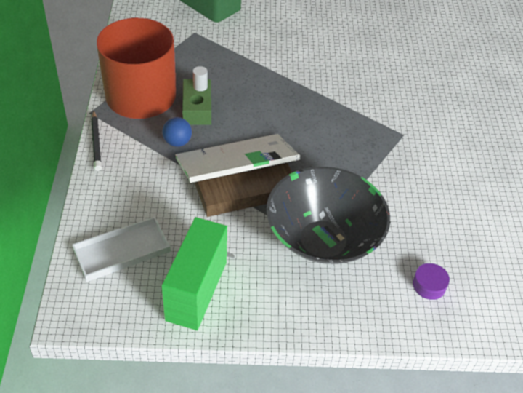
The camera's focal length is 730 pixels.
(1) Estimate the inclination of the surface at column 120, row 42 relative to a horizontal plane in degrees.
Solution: 89 deg.
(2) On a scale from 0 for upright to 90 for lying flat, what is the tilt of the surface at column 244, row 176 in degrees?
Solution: 90 deg.
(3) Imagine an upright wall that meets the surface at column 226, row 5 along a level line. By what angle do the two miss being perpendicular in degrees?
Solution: 90 deg.
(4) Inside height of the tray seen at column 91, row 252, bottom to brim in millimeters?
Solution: 10 millimeters.
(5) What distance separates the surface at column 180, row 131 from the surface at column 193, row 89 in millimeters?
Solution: 101 millimeters.
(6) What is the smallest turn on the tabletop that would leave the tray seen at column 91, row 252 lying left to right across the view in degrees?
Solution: 27 deg.
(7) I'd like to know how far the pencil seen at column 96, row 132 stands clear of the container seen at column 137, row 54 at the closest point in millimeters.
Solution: 24 millimeters.
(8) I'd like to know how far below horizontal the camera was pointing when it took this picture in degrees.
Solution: 49 deg.
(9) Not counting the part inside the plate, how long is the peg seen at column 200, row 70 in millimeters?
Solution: 30 millimeters.
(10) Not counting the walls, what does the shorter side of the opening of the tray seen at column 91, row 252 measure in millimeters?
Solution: 50 millimeters.
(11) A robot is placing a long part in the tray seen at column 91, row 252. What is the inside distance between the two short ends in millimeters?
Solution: 109 millimeters.
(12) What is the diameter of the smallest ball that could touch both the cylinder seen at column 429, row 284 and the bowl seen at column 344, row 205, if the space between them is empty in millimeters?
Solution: 62 millimeters.
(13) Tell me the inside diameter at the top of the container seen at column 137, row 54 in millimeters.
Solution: 108 millimeters.
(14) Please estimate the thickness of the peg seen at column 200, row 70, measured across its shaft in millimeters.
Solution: 21 millimeters.
